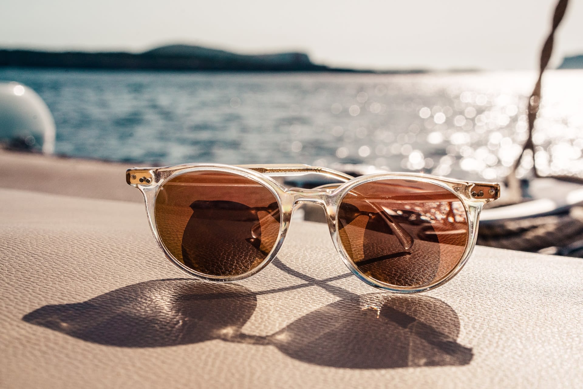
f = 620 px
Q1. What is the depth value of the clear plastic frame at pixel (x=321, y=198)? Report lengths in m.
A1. About 0.245m from the camera.

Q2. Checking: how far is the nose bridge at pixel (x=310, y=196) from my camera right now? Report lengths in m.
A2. 0.244m or so.

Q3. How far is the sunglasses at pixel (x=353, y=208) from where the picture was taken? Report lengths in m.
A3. The sunglasses at pixel (x=353, y=208) sits about 0.242m away.

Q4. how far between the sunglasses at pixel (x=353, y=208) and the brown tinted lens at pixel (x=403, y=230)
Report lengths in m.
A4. It comes to 0.022m.

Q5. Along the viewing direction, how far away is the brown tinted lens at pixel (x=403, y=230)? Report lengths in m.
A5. Maybe 0.235m.

